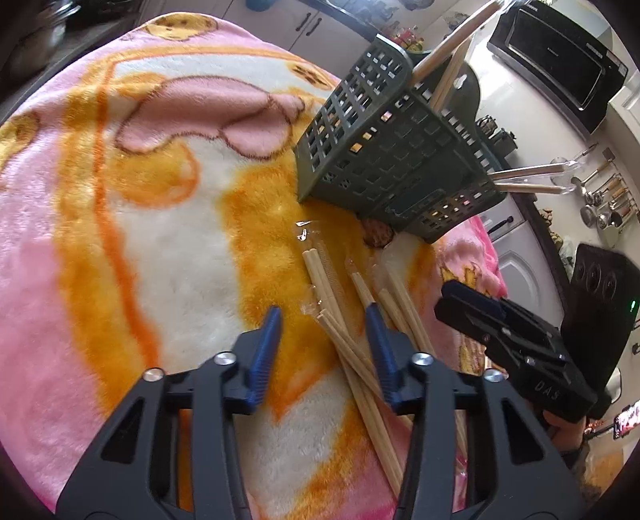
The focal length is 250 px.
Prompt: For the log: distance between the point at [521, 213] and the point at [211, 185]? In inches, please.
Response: ~33.4 in

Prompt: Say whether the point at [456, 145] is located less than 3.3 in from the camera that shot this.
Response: no

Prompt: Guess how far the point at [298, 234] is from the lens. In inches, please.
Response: ~6.2 in

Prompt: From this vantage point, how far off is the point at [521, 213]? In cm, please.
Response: ~58.8 cm

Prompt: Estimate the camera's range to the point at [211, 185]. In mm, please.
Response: ~135 mm

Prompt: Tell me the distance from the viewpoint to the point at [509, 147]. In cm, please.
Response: ~90.7 cm

